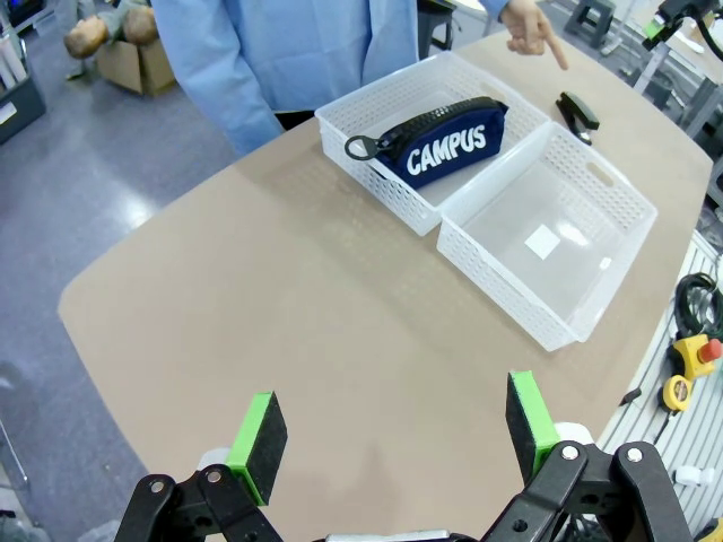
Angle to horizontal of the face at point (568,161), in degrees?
82
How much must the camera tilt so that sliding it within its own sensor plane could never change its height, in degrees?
28
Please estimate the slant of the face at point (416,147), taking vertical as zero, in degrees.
7
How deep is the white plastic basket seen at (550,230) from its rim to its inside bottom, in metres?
0.072
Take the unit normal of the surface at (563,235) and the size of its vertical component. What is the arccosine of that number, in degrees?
0
